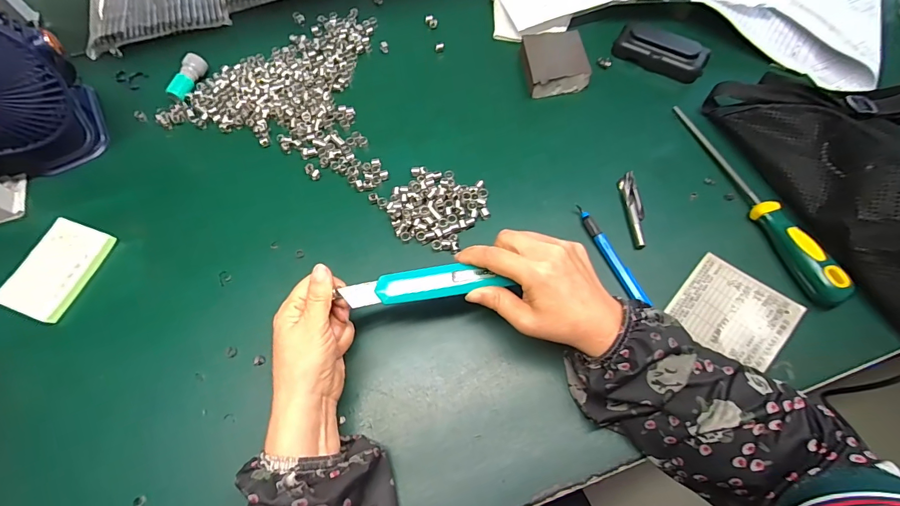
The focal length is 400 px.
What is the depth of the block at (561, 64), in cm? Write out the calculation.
Opposite edges: (524, 69), (588, 58)
Actual size across the view ≈ 7.7 cm
Size in pixels = √((588 − 524)² + (69 − 58)²) = 65 px
Depth = focal length × actual size / size in pixels = 400 × 7.7 / 65 = 47.4 cm
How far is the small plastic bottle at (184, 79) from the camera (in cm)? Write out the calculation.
Opposite edges: (200, 55), (176, 97)
Actual size across the view ≈ 5.9 cm
Size in pixels = √((200 − 176)² + (97 − 55)²) = 48 px
Depth = focal length × actual size / size in pixels = 400 × 5.9 / 48 = 49.2 cm
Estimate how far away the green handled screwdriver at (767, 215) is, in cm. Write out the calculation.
Opposite edges: (672, 106), (851, 295)
Actual size across the view ≈ 25.6 cm
Size in pixels = √((851 − 672)² + (295 − 106)²) = 260 px
Depth = focal length × actual size / size in pixels = 400 × 25.6 / 260 = 39.4 cm
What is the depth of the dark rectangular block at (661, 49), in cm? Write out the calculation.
Opposite edges: (618, 36), (704, 67)
Actual size across the view ≈ 10.8 cm
Size in pixels = √((704 − 618)² + (67 − 36)²) = 91 px
Depth = focal length × actual size / size in pixels = 400 × 10.8 / 91 = 47.5 cm
